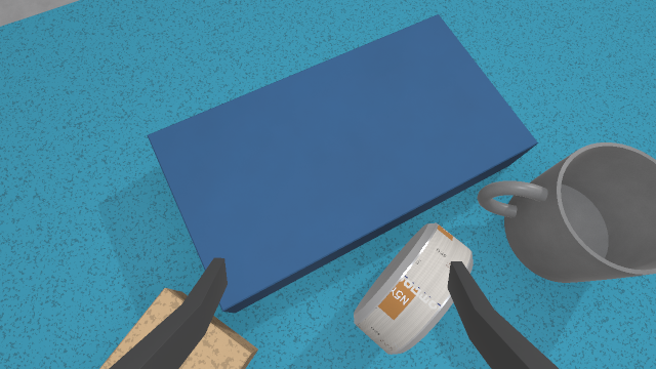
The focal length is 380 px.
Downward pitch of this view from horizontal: 70°
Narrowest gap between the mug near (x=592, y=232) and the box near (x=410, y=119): 0.01m
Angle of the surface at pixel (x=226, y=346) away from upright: 90°
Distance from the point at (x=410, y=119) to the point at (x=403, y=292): 0.14m
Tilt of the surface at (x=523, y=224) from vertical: 2°
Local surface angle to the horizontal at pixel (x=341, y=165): 0°
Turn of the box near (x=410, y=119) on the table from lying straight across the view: 28°
